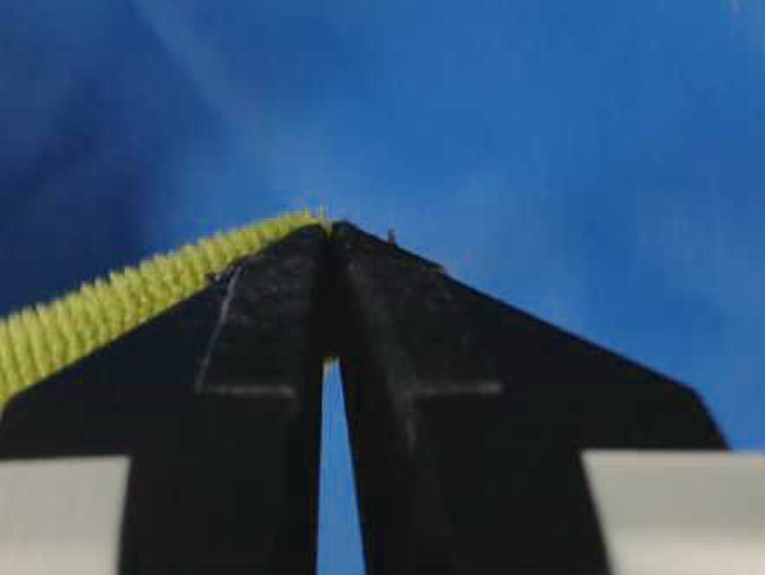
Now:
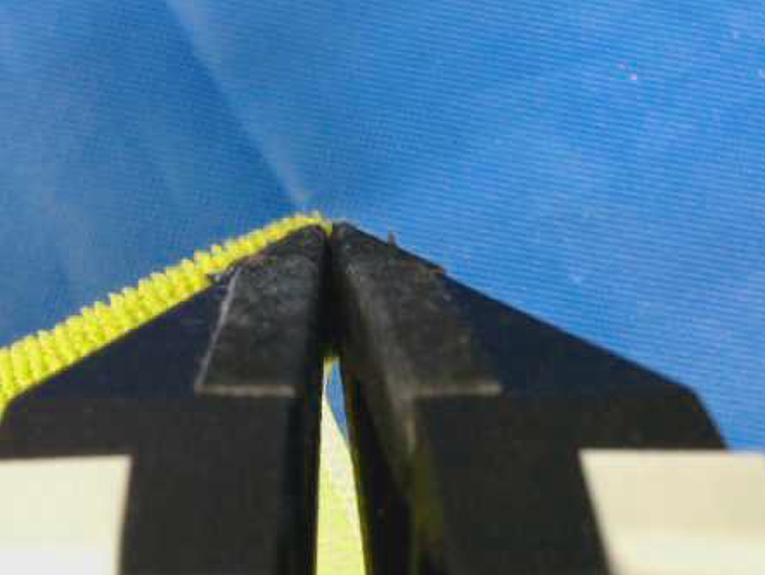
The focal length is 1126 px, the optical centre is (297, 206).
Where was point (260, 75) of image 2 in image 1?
out of view
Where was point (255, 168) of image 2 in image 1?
out of view
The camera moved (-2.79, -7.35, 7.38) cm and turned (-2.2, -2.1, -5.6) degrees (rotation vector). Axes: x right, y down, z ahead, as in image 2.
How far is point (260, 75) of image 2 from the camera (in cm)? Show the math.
Same point in image 1: out of view, so can't triangulate
Depth ≈ 24.8 cm
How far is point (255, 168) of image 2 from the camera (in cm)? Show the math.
Same point in image 1: out of view, so can't triangulate
Depth ≈ 24.6 cm
